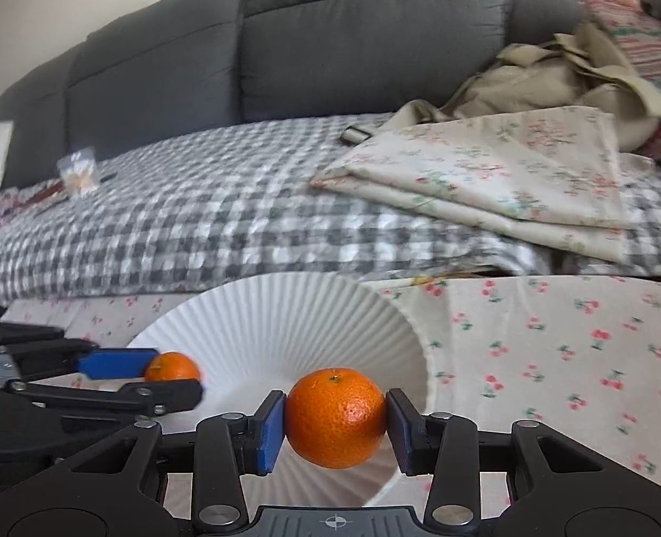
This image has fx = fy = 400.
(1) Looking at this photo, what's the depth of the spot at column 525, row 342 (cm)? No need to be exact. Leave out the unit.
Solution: 25
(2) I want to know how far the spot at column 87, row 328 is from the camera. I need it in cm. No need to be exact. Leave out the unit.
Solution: 37
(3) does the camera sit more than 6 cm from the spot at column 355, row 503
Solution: Yes.
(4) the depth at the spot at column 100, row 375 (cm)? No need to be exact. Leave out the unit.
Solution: 19
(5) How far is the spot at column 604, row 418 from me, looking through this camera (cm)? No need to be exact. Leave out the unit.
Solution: 18
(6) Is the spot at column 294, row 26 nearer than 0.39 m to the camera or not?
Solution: No.
